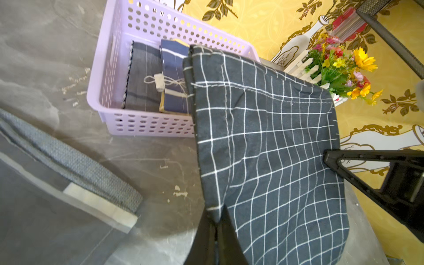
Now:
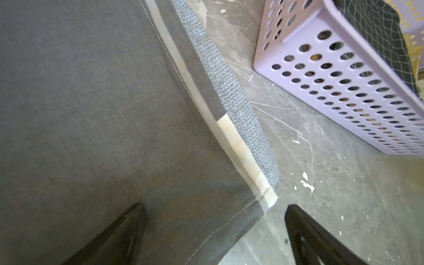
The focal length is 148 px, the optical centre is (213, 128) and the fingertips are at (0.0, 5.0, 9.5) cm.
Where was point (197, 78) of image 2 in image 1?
[35, 171]
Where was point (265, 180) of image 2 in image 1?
[122, 210]
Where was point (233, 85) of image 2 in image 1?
[79, 159]
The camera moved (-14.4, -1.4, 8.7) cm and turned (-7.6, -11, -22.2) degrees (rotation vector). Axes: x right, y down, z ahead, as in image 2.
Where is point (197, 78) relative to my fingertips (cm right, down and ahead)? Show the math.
In image 1: (35, 171)
Lens distortion: small
Corrected for the turn = (35, 171) rotated by (7.6, 11, 22.2) degrees = (93, 93)
Shift in x = 93 − 197 = -104 px
Pixels from centre = 93 − 213 = -120 px
Depth = (focal length × move right − pixels from centre × move ahead) ÷ shift = (148 × (-14.4) − (-120) × 8.7) ÷ (-104) = (-2131.2 − (-1044)) ÷ (-104) = -1087.2 ÷ (-104) = 10.5 cm
Right of the camera ≈ -1.1 cm
Down from the camera ≈ -3.4 cm
From the fingertips = (right, down, depth) − fingertips = (-1.1, -3.4, 10.5) − (0.0, 5.0, 9.5) = (-1.1, -8.4, 1.0) cm
Between the fingers? no
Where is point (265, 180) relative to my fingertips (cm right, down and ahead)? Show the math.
In image 1: (122, 210)
Lens distortion: small
Corrected for the turn = (122, 210) rotated by (7.6, 11, 22.2) degrees = (143, 151)
Shift in x = 143 − 265 = -122 px
Pixels from centre = 143 − 213 = -70 px
Depth = (focal length × move right − pixels from centre × move ahead) ÷ shift = (148 × (-14.4) − (-70) × 8.7) ÷ (-122) = (-2131.2 − (-609)) ÷ (-122) = -1522.2 ÷ (-122) = 12.5 cm
Right of the camera ≈ 4.4 cm
Down from the camera ≈ 4.1 cm
From the fingertips = (right, down, depth) − fingertips = (4.4, 4.1, 12.5) − (0.0, 5.0, 9.5) = (4.4, -0.9, 3.0) cm
Between the fingers? no
